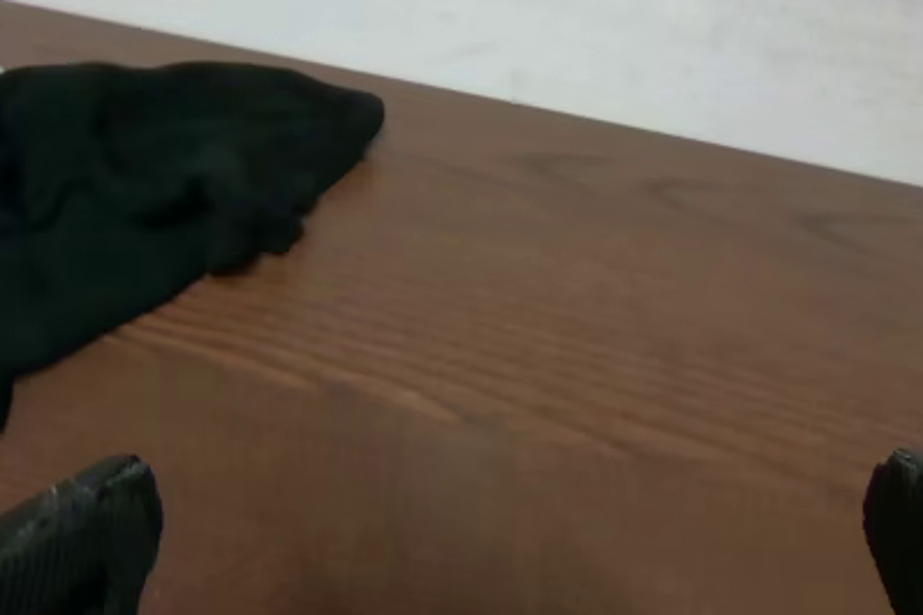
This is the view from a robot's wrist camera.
The wood grain at column 519, row 421 has a depth from the camera of 32.9 cm.
